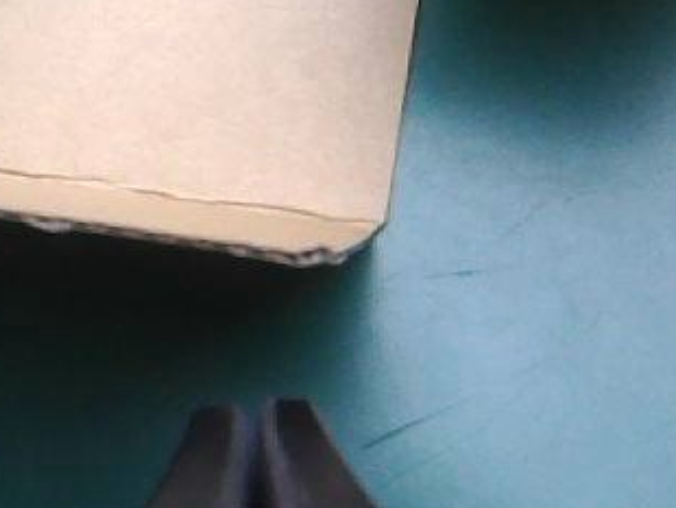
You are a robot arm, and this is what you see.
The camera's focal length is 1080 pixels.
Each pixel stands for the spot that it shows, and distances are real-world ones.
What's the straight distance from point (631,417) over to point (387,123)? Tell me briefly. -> About 0.074 m apart.
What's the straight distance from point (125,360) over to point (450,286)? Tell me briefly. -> About 0.066 m apart.
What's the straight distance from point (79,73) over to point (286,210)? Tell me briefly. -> About 0.054 m apart.
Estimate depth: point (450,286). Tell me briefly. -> Estimated at 0.217 m.
